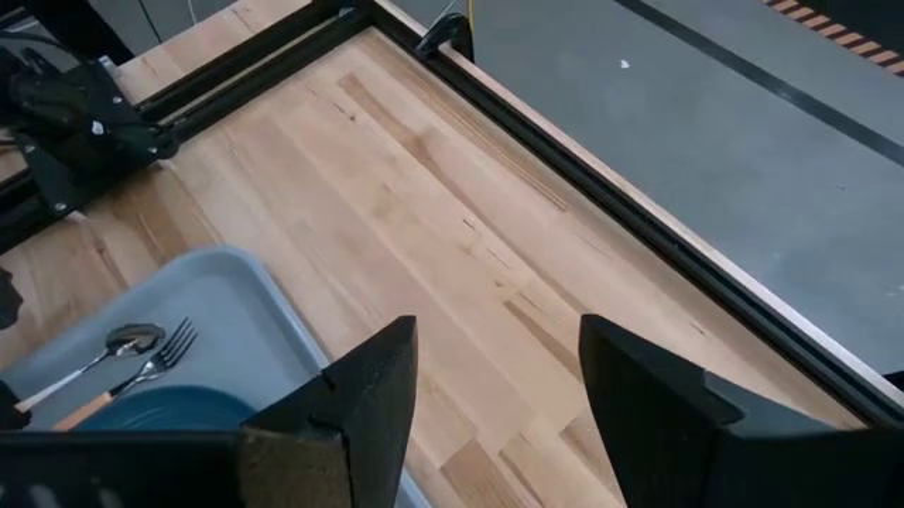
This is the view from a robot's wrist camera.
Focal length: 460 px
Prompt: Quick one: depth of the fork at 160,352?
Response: 42.7 centimeters

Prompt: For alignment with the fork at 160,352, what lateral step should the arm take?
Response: left 29.2 centimeters

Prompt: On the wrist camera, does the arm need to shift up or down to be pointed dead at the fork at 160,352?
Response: down

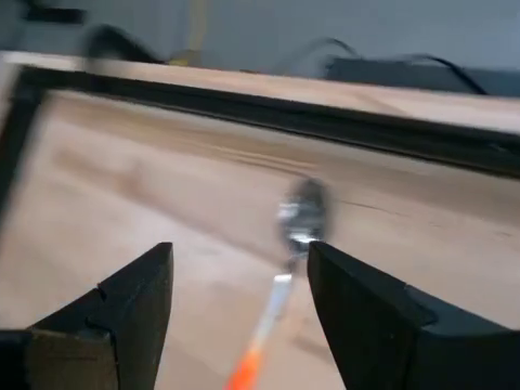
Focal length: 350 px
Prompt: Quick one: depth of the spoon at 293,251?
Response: 25.2 centimeters

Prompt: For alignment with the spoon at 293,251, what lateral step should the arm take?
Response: right 4.8 centimeters

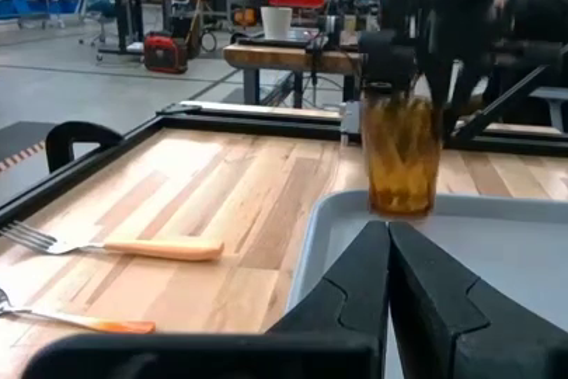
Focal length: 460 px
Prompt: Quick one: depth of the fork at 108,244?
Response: 43.0 centimeters

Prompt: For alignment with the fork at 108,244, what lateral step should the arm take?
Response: left 24.0 centimeters

